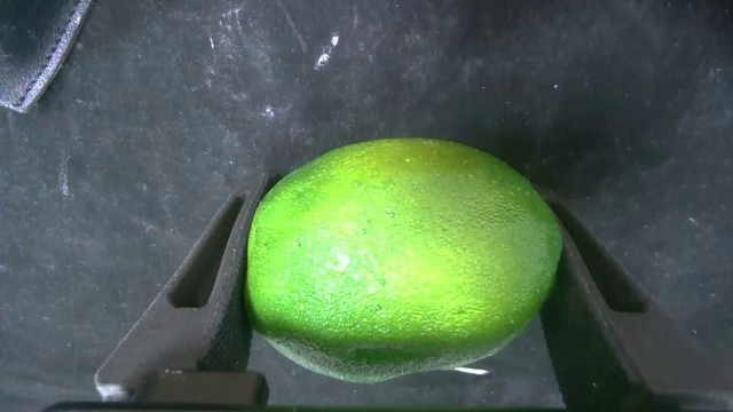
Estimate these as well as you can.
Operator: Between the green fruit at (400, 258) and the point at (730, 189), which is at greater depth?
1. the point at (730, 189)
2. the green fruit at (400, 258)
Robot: 1
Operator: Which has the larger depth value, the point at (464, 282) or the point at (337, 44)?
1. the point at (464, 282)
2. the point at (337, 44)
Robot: 2
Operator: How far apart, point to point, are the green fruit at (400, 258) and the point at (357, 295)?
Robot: 1.1 cm.
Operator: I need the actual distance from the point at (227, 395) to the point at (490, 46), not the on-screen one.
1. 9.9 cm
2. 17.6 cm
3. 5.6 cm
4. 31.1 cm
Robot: 1
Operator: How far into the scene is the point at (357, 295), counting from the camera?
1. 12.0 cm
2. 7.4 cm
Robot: 2
